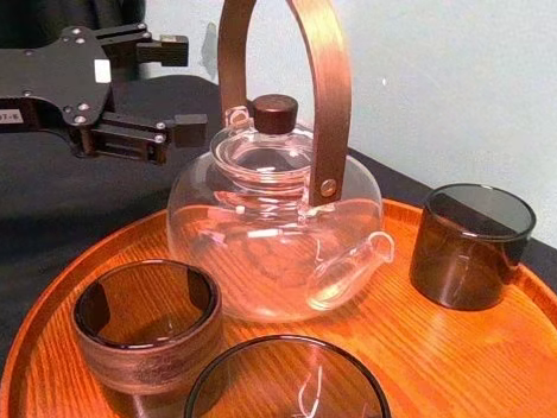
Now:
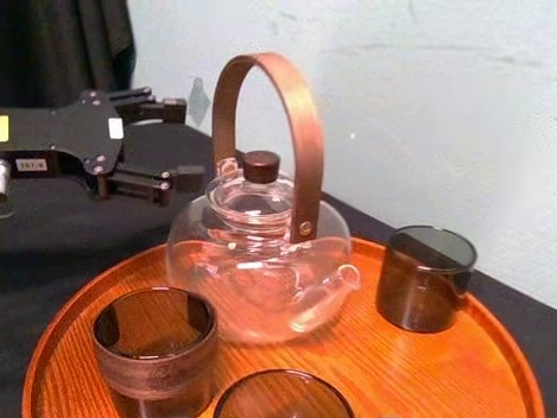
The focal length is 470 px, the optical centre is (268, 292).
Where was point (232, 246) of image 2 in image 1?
[241, 210]
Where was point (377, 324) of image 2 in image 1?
[411, 301]
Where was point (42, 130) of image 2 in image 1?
[16, 74]
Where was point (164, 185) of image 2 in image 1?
[159, 138]
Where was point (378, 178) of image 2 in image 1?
[413, 130]
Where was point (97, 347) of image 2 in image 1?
[79, 334]
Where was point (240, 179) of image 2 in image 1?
[251, 131]
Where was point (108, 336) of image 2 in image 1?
[93, 320]
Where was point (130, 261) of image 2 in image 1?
[130, 228]
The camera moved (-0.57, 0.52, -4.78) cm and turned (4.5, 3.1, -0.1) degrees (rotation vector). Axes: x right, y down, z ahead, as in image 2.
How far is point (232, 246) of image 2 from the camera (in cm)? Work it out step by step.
Match in image 1: (241, 210)
Lens distortion: small
Without the rotation = (241, 210) rotated by (-4.5, -3.1, 0.1) degrees = (216, 247)
Shift in x = 216 − 232 = -16 px
Pixels from centre = 216 − 268 = -52 px
Depth = (focal length × move right − pixels from centre × move ahead) / shift = (470 × (-0.57) − (-52) × (-4.78)) / (-16) = (-267.9 − 248.56) / (-16) = -516.46 / (-16) = 32.3 cm
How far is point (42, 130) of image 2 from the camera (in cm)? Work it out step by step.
Match in image 1: (16, 74)
Lens distortion: small
Without the rotation = (16, 74) rotated by (-4.5, -3.1, 0.1) degrees = (-8, 111)
Shift in x = -8 − 42 = -50 px
Pixels from centre = -8 − 268 = -276 px
Depth = (focal length × move right − pixels from centre × move ahead) / shift = (470 × (-0.57) − (-276) × (-4.78)) / (-50) = (-267.9 − 1319.28) / (-50) = -1587.18 / (-50) = 31.7 cm
